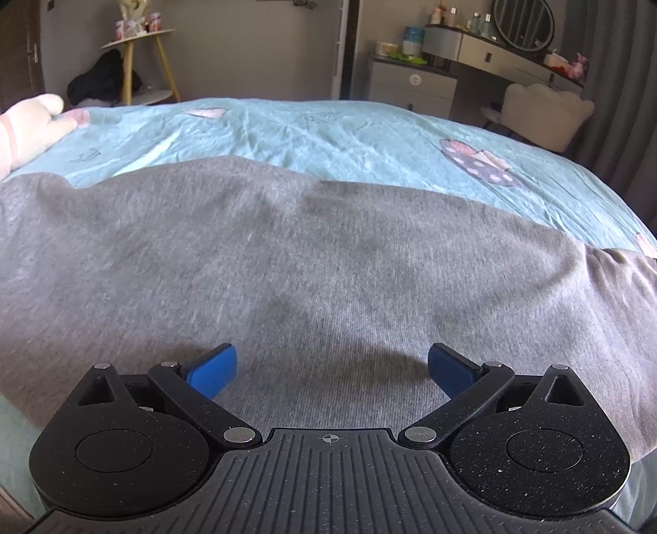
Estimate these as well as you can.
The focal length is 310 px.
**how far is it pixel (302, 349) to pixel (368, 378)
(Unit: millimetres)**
37 millimetres or so.

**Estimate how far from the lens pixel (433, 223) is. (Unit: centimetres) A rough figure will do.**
It's about 23 centimetres away.

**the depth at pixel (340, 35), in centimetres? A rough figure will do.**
114 centimetres, roughly.

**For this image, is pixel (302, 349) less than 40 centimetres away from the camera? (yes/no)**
yes

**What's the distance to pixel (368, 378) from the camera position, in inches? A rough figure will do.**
Estimated at 6 inches.

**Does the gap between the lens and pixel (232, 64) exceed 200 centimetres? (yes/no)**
no

